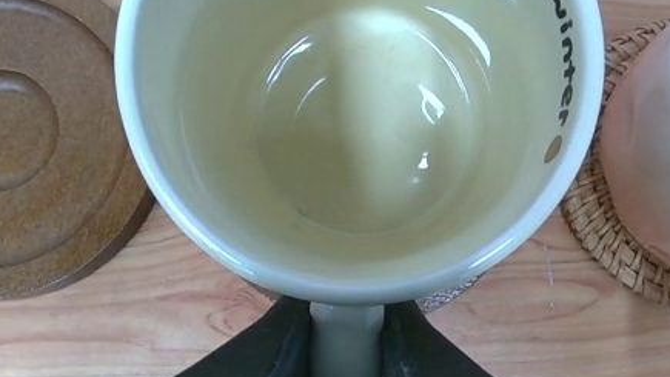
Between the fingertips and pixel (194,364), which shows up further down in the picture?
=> Pixel (194,364)
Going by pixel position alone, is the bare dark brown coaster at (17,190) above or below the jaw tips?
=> Above
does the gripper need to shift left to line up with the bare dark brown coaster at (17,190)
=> Yes
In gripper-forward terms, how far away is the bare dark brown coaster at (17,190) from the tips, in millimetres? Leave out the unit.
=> 47
